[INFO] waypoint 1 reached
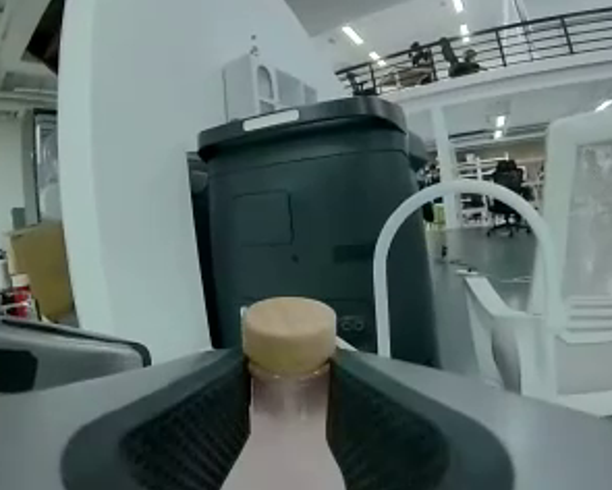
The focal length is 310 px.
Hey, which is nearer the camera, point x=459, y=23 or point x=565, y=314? point x=565, y=314
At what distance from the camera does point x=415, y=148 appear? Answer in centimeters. 70.6cm
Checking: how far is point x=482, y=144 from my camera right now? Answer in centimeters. 511.4cm
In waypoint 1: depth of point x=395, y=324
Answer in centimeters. 68.3cm
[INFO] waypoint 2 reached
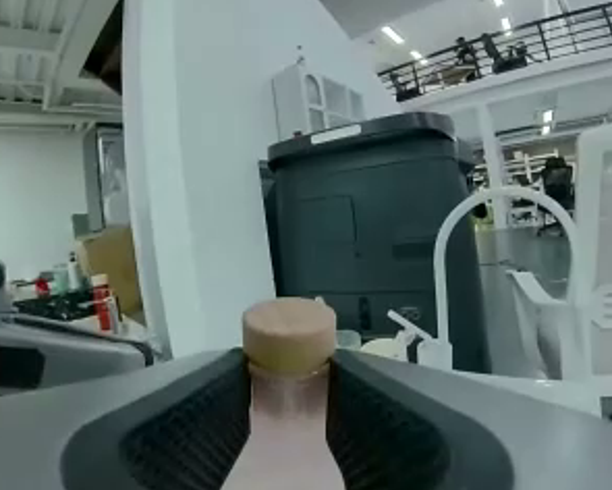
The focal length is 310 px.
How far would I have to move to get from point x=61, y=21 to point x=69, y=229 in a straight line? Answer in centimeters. 225.2cm
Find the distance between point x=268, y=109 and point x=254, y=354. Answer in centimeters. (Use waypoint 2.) 229.1cm
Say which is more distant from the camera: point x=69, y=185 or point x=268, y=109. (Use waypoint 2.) point x=69, y=185
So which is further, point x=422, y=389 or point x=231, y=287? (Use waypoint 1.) point x=231, y=287
